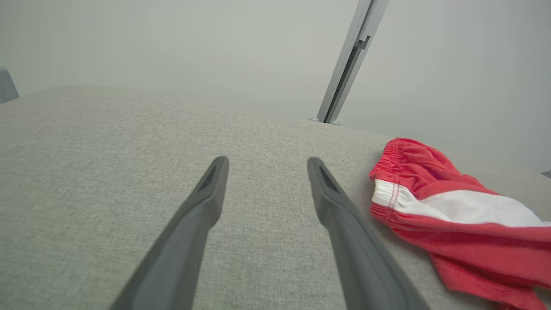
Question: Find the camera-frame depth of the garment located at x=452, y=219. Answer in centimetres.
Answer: Approx. 16.1 centimetres.

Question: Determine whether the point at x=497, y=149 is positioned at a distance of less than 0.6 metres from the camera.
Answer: No.

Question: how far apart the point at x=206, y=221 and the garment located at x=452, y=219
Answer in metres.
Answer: Approx. 0.186 metres.

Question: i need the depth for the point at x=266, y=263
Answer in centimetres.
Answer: Approx. 14.9 centimetres.

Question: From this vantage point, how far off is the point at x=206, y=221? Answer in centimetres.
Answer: Approx. 7.6 centimetres.

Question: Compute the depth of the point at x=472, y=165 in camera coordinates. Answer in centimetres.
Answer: Approx. 36.7 centimetres.

